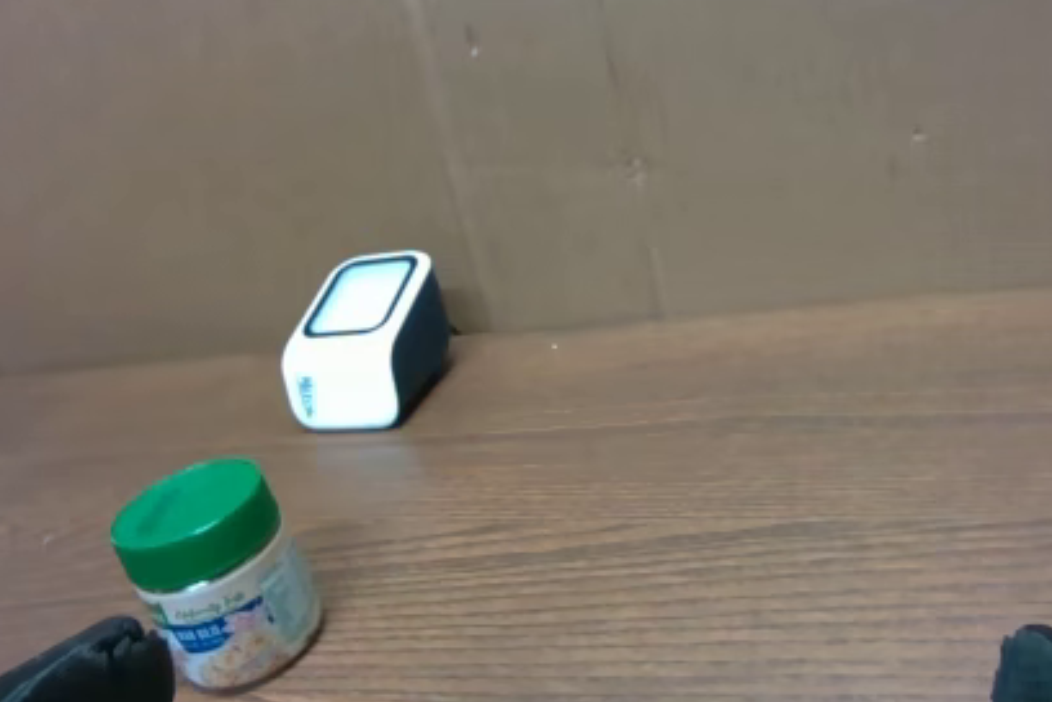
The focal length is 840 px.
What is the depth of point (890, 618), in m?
0.333
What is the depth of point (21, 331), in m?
0.877
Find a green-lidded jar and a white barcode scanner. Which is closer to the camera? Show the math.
Green-lidded jar: pixel (212, 563), depth ~ 34.7 cm
White barcode scanner: pixel (362, 362), depth ~ 56.1 cm
Comparison: 34.7 < 56.1
Answer: green-lidded jar
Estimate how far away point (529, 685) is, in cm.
34.2
